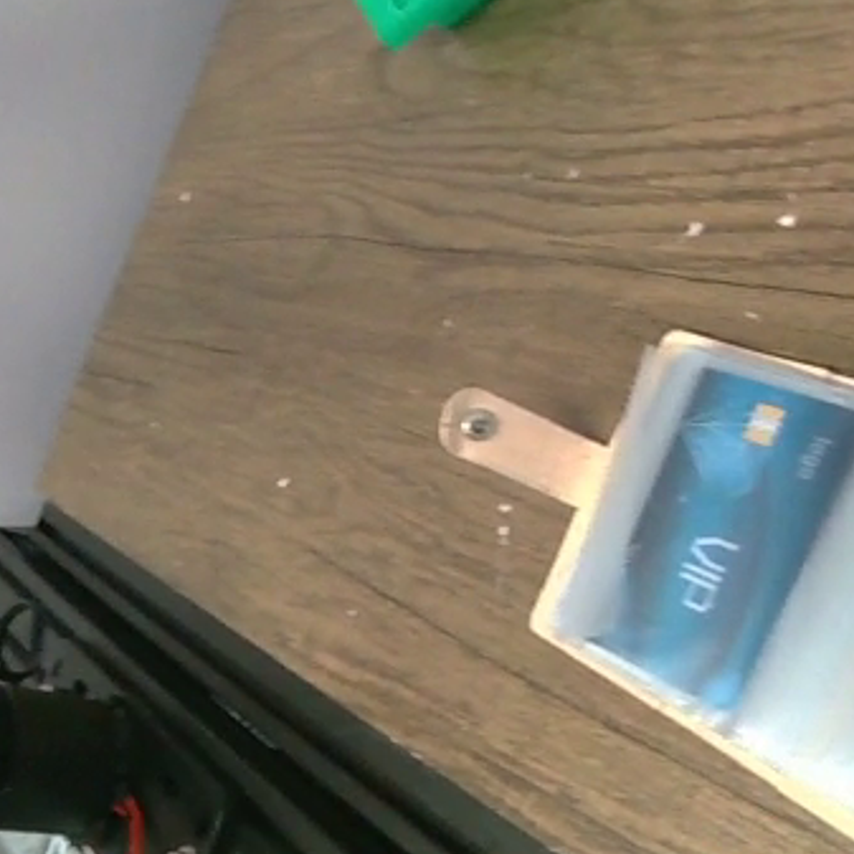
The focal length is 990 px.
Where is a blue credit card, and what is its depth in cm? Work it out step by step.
Pixel: (764, 454)
Edge pixels: (663, 683), (790, 390)
Span in the image = √((790 - 663)² + (683 - 390)²) = 319 px
Real span ≈ 8.6 cm
Depth = focal length · real span / span in the image = 990 · 8.6 / 319 = 26.7 cm
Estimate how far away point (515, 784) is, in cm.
30.9
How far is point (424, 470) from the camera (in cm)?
37.8
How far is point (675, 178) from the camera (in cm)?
32.8
